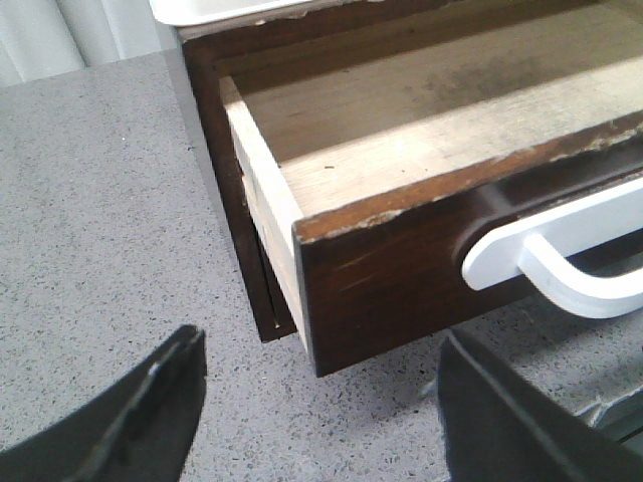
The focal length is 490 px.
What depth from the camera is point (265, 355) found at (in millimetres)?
323

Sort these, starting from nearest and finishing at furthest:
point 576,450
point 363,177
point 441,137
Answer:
point 576,450 < point 363,177 < point 441,137

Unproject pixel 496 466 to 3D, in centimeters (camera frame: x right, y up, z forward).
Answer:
(2.9, -4.1, 8.3)

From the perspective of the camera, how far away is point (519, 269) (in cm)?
17.5

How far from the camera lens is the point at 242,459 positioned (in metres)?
0.278

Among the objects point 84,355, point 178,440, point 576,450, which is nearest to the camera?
point 576,450

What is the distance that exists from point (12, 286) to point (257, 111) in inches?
9.58

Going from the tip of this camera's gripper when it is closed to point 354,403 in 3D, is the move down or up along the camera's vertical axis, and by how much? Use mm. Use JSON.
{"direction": "down", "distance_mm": 76}

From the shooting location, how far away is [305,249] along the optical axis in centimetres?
13.5

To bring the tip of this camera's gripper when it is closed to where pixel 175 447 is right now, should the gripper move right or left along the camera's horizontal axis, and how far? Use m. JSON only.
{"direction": "left", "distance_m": 0.027}

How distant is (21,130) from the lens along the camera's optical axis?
1.799 feet

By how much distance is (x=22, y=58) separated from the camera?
611 mm

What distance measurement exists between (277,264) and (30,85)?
1.895 ft

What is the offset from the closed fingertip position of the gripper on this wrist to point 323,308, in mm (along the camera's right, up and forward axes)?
(1, 5, 39)

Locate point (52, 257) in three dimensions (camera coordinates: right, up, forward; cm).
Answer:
(-21.7, -3.0, 40.3)

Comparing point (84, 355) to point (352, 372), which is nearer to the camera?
point (352, 372)

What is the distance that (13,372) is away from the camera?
12.97 inches

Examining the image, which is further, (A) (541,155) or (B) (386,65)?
(B) (386,65)

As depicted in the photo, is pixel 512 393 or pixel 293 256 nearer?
pixel 512 393

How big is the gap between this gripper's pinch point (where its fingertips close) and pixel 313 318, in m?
0.042

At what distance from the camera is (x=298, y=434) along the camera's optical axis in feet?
0.938

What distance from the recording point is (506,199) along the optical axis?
153 millimetres

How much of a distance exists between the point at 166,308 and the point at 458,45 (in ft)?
0.930

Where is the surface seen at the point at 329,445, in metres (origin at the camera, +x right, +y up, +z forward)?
(0.004, -0.126, 0.280)

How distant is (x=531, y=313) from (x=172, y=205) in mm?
302

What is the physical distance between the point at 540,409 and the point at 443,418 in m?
0.033
